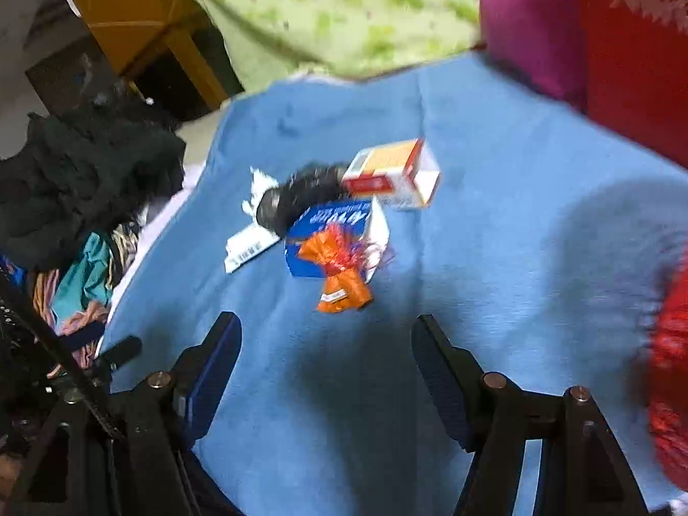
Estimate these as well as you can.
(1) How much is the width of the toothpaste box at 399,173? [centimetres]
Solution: Roughly 6.6 cm.
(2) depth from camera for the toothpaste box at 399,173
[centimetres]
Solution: Roughly 27.6 cm.
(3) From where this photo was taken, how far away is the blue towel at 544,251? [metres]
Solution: Roughly 0.198 m.
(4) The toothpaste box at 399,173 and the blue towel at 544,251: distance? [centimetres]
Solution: Roughly 14.5 cm.
